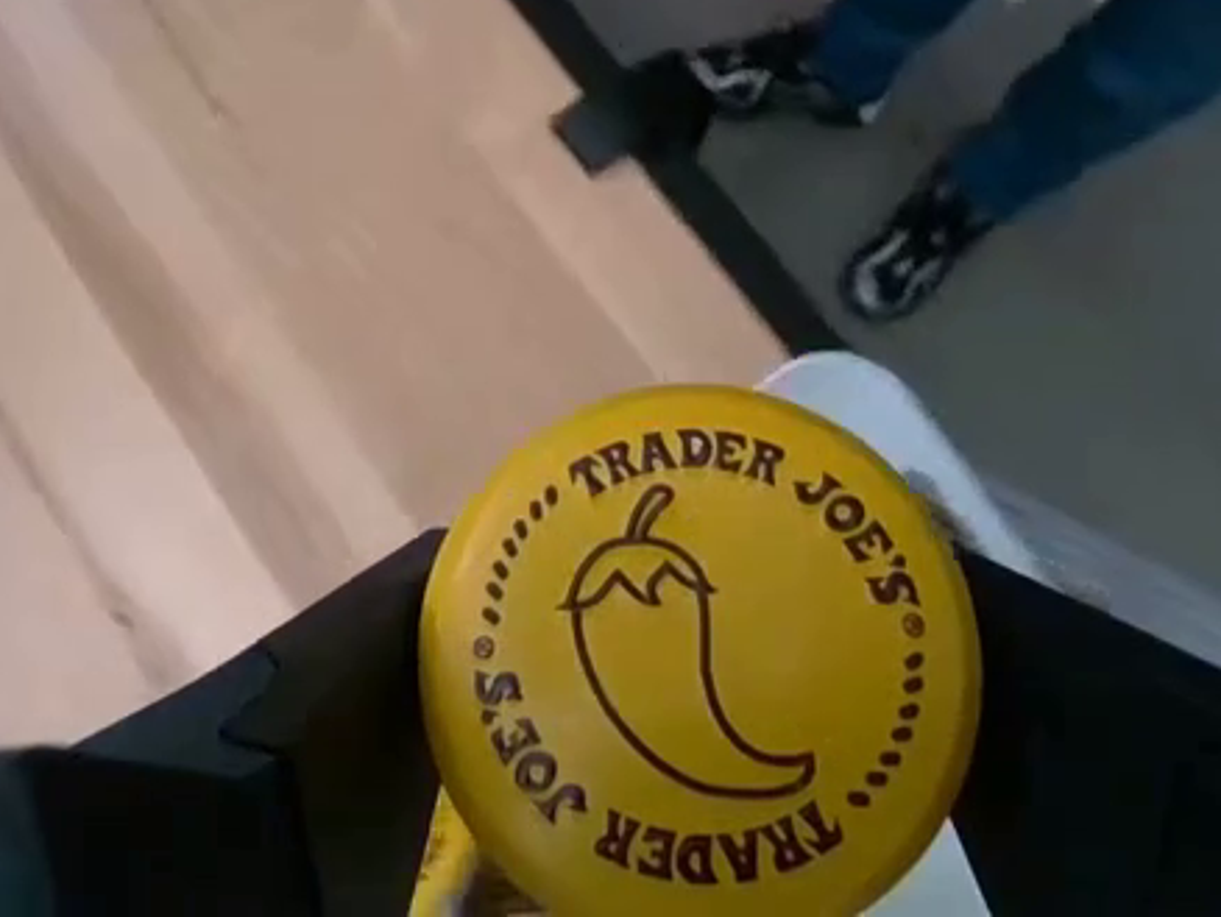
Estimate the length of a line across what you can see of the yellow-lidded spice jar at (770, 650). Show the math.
Physical size ≈ 4.7 cm
Edges: (419, 650), (977, 650)
Size in pixels = 977 − 419 = 558 px
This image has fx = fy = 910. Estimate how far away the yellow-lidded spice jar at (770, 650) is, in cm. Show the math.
Distance from the camera = focal length × physical size / size in pixels = 910 × 4.7 / 558 = 7.7 cm
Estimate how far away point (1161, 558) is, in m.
1.134
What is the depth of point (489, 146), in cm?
33.2
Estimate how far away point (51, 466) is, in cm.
29.2
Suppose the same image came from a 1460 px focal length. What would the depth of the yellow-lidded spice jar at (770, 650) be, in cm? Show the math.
Distance from the camera = focal length × physical size / size in pixels = 1460 × 4.7 / 558 = 12.3 cm
